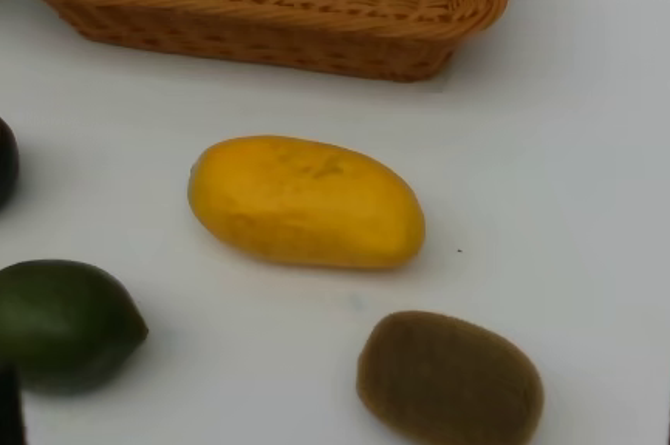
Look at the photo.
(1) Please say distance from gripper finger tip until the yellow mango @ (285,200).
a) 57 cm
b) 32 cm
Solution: b) 32 cm
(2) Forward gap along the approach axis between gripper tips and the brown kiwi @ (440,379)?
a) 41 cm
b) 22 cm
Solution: b) 22 cm
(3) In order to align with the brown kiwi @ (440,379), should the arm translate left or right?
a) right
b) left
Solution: a) right
